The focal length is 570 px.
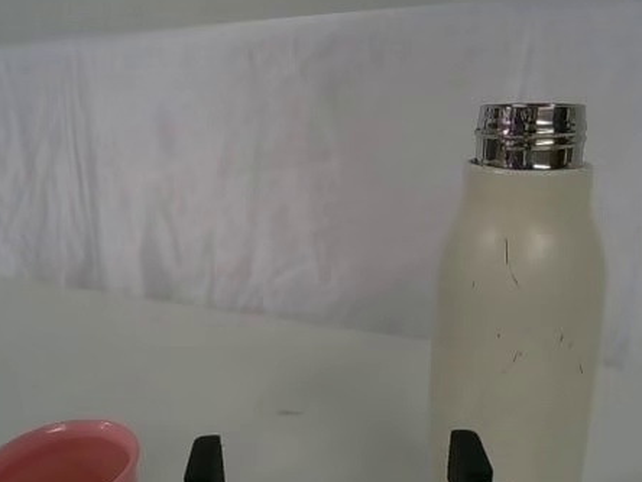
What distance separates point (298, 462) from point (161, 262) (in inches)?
16.33

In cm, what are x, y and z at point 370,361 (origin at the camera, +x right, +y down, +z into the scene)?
(4.5, 10.8, 50.9)

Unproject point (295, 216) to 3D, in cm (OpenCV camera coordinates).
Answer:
(-2.8, -2.6, 62.9)

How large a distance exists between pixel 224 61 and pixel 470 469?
1.823ft

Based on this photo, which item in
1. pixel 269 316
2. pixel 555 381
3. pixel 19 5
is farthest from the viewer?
pixel 19 5

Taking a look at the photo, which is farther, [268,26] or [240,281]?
[240,281]

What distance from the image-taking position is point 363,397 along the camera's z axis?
44.6cm

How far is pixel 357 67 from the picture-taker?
1.859 feet

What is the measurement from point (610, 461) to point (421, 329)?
0.257m

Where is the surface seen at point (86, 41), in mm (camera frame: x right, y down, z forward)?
(-283, -240, 689)

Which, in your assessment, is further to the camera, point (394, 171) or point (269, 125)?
point (269, 125)

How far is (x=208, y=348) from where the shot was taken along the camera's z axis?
21.22 inches

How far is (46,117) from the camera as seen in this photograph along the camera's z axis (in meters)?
0.735

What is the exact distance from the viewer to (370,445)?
385mm

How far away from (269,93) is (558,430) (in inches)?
18.48

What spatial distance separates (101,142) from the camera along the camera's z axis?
711 mm

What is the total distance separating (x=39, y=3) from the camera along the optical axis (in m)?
0.883

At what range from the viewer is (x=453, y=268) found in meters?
0.223

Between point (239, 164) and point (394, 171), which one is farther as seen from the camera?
point (239, 164)

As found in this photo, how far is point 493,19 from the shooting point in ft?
1.677

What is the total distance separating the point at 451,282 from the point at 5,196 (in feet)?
2.500

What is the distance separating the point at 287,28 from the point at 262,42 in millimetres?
31

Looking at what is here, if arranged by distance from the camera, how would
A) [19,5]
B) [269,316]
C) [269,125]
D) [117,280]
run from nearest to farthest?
[269,125], [269,316], [117,280], [19,5]
